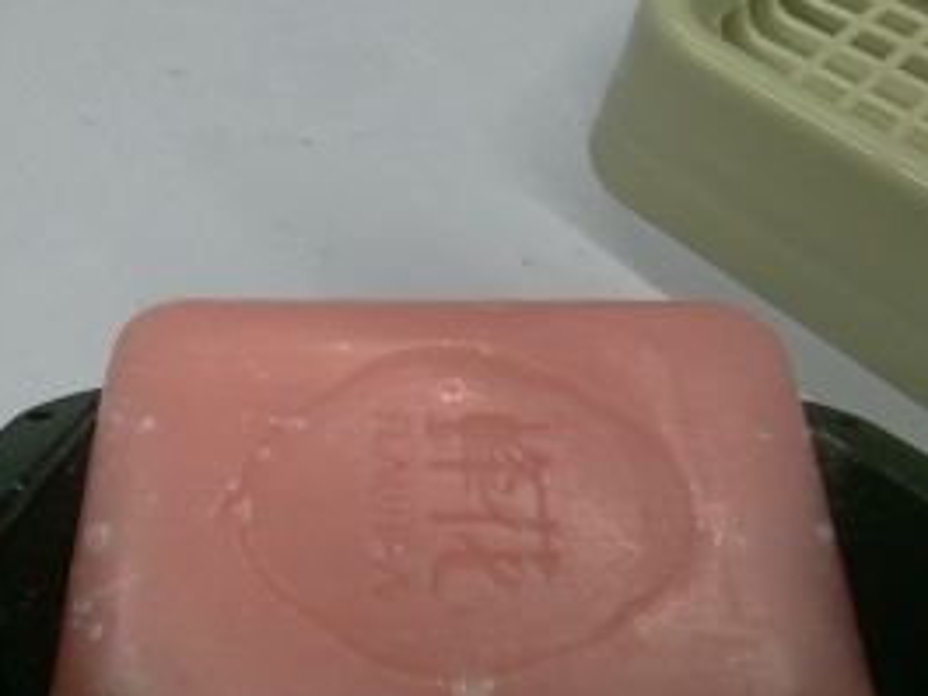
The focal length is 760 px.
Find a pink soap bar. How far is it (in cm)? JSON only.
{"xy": [456, 585], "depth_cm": 6.8}
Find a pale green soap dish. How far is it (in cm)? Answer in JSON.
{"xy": [856, 131], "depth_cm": 10.8}
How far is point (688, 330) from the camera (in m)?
0.082
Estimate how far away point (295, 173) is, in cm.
15.2
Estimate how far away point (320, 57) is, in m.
0.168
